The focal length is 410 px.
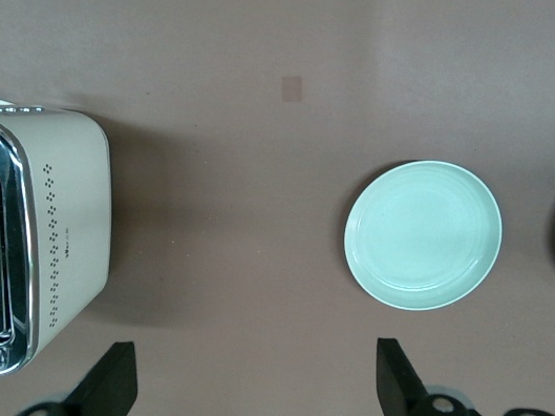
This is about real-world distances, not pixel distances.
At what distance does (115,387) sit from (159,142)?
41.6 centimetres

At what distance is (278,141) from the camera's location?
0.51 metres

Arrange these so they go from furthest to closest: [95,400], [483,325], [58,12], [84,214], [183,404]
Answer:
1. [183,404]
2. [483,325]
3. [58,12]
4. [84,214]
5. [95,400]

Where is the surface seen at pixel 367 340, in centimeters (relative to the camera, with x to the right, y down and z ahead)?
(12.8, 18.7, 57.6)

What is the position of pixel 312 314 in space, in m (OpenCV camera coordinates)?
(0.048, 0.148, 0.568)

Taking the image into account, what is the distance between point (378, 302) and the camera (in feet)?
1.84

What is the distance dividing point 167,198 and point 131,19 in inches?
8.66

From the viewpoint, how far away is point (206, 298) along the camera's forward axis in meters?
0.57

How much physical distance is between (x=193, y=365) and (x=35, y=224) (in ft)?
1.07

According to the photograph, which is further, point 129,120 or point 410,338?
point 410,338

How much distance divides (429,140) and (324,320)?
11.04 inches

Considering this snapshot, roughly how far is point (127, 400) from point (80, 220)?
0.33 metres

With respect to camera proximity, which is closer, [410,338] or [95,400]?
[95,400]

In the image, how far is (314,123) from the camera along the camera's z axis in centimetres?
50.2

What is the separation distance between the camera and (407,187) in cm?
51.0

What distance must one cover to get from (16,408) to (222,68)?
23.09 inches

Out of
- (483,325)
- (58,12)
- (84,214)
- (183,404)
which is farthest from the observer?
(183,404)

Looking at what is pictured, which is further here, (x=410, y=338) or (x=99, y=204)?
(x=410, y=338)

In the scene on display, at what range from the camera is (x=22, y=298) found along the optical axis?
14.71 inches

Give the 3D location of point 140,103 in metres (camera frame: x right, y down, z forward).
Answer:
(-0.170, -0.129, 0.502)

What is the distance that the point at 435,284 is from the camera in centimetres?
54.2

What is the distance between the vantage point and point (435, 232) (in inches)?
20.72

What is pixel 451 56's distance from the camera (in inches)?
18.83
